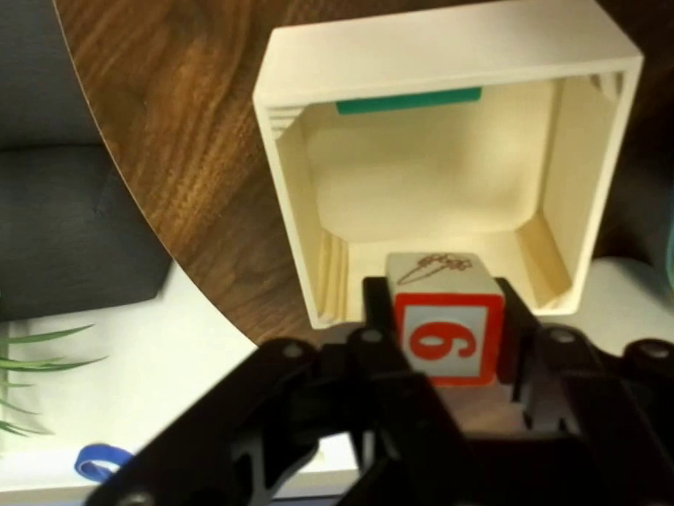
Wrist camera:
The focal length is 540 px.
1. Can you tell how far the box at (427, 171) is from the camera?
11.3 in
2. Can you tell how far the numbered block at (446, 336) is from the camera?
5.8 in
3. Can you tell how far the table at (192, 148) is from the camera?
11.0 in
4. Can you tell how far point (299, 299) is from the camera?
14.3 in
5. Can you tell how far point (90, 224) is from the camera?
39.8 in
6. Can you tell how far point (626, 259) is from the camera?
12.9 in
